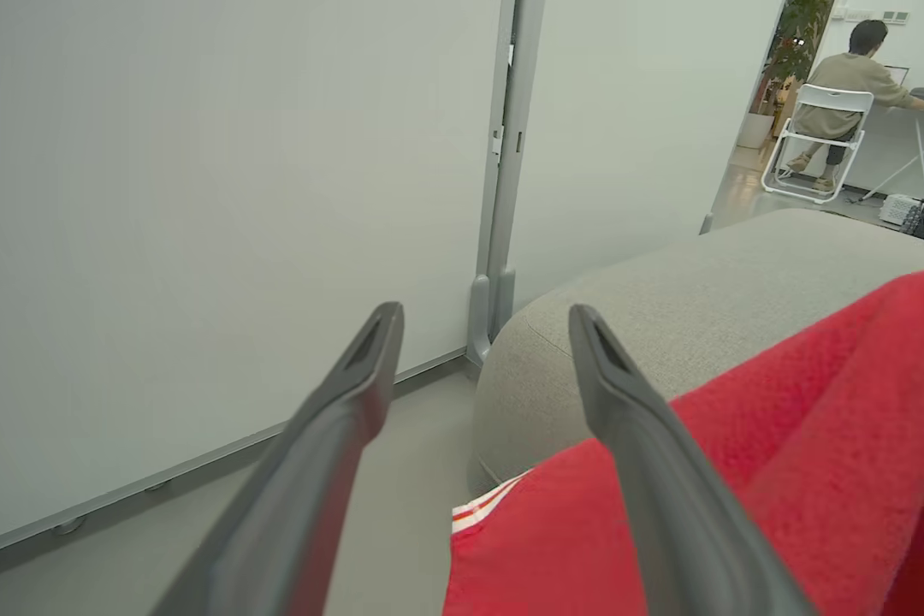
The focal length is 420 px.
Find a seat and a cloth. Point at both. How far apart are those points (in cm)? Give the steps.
Seat: at (817, 97), depth ≈ 265.0 cm
Cloth: at (847, 71), depth ≈ 260.4 cm
Difference in the image plane ≈ 24.3 cm
Depth difference = 265.0 − 260.4 = 4.6 cm
Distance = √(difference in the image plane² + depth difference²) = √(24.3² + 4.6²) = 24.7 cm
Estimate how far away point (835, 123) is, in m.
2.661
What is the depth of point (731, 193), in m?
3.086
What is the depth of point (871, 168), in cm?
309.1
